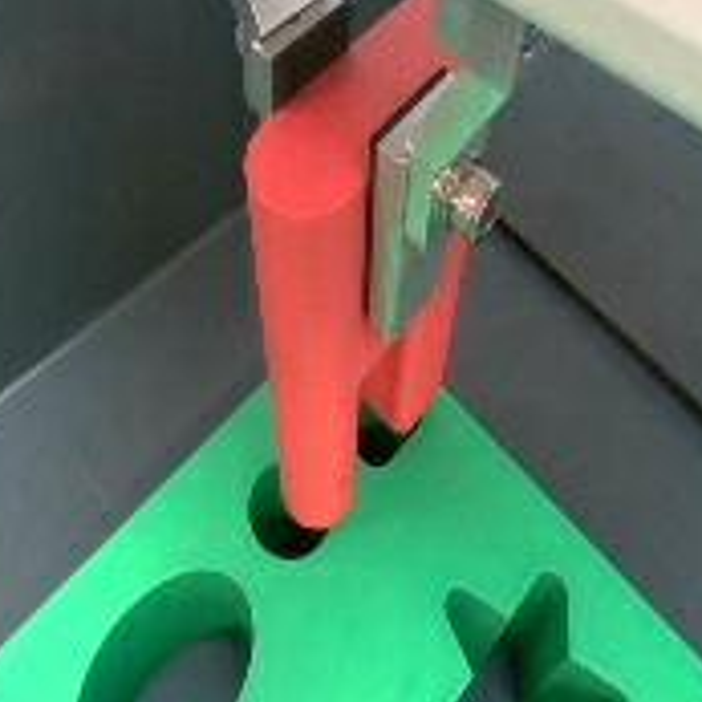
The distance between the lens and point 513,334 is 12.0 in.
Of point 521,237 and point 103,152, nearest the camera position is point 103,152.
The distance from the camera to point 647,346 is 11.7 in.
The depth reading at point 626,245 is 11.8 in.
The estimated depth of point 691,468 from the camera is 11.1 in.
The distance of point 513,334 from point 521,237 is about 1.7 in.
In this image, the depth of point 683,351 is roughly 11.4 in.
